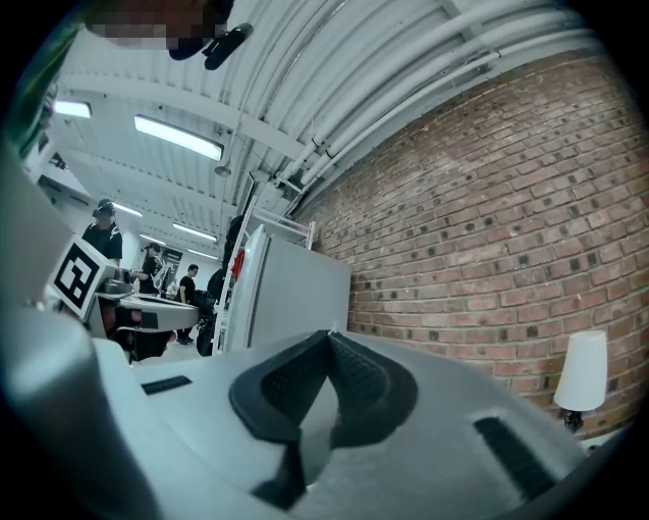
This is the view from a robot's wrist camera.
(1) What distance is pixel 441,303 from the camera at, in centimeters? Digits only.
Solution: 50.9
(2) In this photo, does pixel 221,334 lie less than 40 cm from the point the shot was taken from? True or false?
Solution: false
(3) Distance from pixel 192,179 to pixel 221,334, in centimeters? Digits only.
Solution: 291.4
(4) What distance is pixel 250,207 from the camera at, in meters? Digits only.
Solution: 1.135
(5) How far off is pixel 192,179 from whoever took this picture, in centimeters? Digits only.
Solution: 210.6
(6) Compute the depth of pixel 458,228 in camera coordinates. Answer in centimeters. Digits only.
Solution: 51.0
